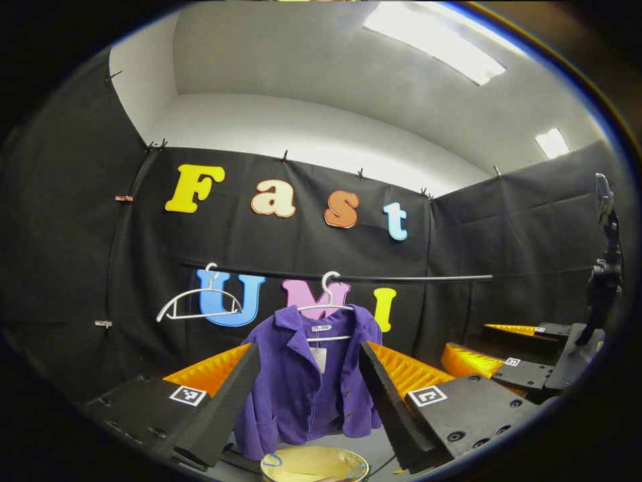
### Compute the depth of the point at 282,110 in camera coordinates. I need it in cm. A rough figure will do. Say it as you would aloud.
One hundred seventy-nine centimetres

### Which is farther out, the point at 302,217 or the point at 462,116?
The point at 462,116

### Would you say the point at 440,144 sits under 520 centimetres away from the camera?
Yes

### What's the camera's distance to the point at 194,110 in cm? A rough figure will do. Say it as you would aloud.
One hundred forty-nine centimetres

